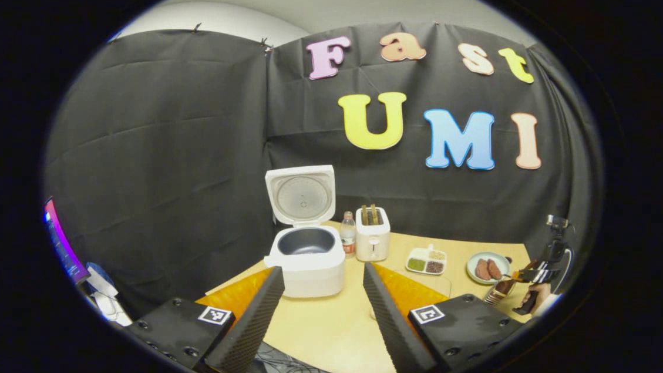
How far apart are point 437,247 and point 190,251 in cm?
134.8

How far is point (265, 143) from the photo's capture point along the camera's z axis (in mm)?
1291

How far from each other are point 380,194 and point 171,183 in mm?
1164

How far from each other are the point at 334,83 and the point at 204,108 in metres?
0.81

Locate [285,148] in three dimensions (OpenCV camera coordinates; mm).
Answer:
(-330, -304, 1281)

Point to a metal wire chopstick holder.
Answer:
(495, 292)

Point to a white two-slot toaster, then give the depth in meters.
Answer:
(372, 241), 0.742 meters

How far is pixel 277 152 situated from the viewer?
131.6 cm

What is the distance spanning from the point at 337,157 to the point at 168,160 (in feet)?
3.19

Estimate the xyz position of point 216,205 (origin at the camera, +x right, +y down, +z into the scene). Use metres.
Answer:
(-0.688, 0.136, 0.966)

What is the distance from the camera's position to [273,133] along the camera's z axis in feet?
4.26

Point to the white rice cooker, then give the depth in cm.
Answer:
(306, 258), 54.9 cm

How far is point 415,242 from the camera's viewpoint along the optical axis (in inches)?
34.61

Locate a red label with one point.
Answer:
(347, 241)

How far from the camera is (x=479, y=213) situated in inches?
31.50

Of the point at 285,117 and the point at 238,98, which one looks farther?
the point at 285,117

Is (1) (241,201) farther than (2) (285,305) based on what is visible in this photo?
Yes

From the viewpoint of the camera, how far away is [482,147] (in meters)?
0.72

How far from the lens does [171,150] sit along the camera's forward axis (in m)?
0.68

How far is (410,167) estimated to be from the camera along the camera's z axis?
3.086 ft

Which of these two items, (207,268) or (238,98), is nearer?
(207,268)
